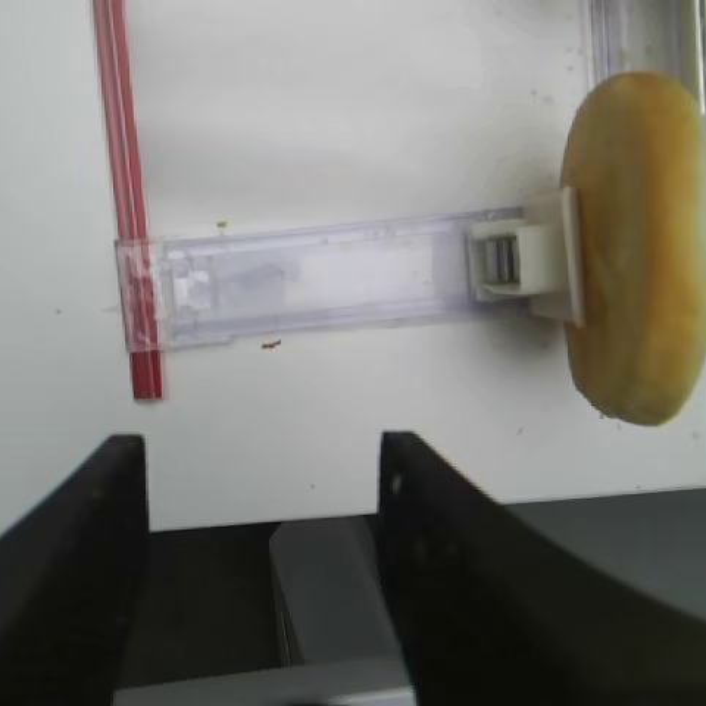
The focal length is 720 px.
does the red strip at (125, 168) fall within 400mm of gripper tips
yes
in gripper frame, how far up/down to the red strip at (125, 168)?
up by 28mm
